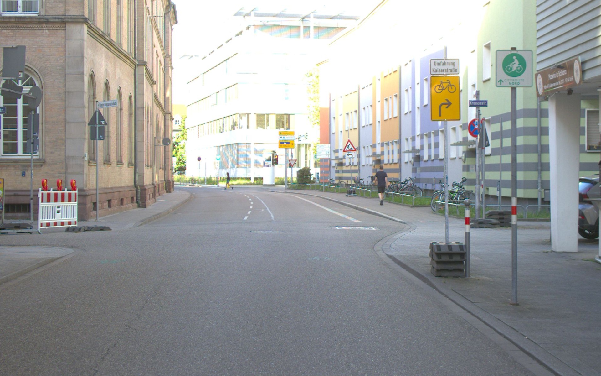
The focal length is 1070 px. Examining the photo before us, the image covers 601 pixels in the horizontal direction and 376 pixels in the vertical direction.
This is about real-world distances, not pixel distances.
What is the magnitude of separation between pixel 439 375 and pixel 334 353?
1.30 meters

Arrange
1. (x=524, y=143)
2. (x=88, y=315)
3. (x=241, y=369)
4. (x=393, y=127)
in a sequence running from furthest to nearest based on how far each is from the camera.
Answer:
(x=393, y=127) → (x=524, y=143) → (x=88, y=315) → (x=241, y=369)

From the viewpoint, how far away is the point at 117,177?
36340mm

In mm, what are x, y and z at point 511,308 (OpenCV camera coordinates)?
(2527, 1466, 12757)

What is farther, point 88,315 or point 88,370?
point 88,315

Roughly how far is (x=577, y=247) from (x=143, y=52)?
27226 millimetres

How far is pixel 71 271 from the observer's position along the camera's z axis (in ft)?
58.6

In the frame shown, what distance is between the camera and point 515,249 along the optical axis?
70.5 ft

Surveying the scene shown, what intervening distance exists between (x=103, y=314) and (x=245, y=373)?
413 cm

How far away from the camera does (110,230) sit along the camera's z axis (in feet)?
94.2

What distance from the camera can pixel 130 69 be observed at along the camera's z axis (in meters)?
39.5

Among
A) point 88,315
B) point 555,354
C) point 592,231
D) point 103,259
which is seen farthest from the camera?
point 592,231

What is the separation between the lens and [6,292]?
1451cm

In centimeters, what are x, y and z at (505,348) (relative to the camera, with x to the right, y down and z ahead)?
(196, 154, 1010)

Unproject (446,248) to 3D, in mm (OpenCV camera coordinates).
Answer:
(3048, 1316, 22026)

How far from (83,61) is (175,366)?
78.1 feet

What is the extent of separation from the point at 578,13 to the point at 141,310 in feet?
31.4

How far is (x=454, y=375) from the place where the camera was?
8812 mm

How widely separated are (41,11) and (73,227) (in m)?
8.11

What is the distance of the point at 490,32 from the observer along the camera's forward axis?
40.6m

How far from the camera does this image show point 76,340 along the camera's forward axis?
1064 centimetres

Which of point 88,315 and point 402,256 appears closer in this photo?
point 88,315

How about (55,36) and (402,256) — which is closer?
(402,256)
